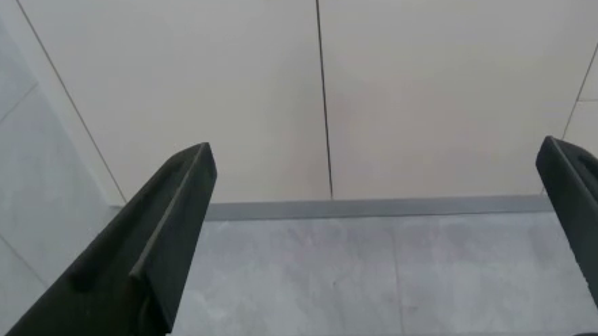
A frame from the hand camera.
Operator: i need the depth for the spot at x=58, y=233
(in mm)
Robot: 719 millimetres
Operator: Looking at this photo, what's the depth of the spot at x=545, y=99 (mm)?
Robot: 653 millimetres
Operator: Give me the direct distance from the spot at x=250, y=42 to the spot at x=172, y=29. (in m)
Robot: 0.103 metres
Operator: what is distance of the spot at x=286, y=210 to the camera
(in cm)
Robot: 95.3 centimetres
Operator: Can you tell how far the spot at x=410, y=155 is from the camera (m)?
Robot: 0.754 metres
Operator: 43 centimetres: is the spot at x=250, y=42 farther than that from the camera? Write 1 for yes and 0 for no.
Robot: 1
